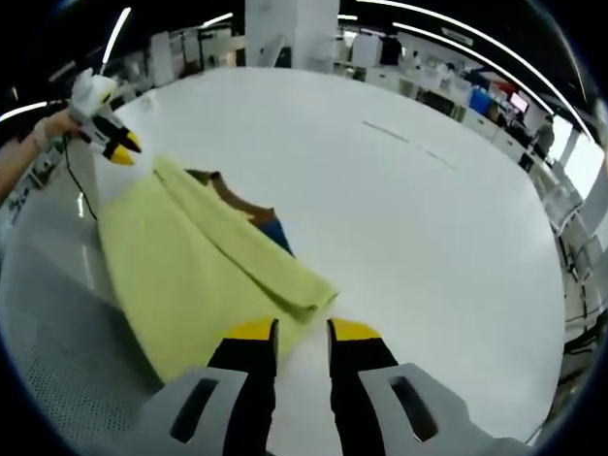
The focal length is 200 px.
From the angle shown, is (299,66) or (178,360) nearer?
(178,360)

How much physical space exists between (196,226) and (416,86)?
326.7cm

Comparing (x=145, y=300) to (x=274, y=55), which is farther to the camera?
(x=274, y=55)

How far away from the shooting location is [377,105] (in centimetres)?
58.9

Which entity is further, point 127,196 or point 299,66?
point 299,66

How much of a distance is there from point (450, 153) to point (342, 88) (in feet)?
1.745

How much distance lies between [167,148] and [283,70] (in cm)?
104.9

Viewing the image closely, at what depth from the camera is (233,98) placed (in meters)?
0.574

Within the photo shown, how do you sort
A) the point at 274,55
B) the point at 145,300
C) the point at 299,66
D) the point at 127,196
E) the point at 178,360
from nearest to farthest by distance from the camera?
the point at 178,360
the point at 145,300
the point at 127,196
the point at 274,55
the point at 299,66

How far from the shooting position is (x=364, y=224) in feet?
0.794

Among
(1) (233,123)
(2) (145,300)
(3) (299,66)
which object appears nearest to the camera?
(2) (145,300)

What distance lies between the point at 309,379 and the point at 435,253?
20.3cm

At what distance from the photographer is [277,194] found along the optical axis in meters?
0.267

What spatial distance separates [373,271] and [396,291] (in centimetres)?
3.2

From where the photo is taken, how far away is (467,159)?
1.369 ft

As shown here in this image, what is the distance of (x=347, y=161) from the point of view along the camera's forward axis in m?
0.330

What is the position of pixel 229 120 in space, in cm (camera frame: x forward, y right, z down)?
(43.5, -18.3, -26.5)

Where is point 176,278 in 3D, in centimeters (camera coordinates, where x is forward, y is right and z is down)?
(17.5, -13.0, 5.1)

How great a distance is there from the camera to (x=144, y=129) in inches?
17.94

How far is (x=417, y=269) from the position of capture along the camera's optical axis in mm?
205

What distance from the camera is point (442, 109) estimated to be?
7.037 ft

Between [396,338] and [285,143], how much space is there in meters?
0.350

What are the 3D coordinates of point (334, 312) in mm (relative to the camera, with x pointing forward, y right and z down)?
(174, 27, 77)
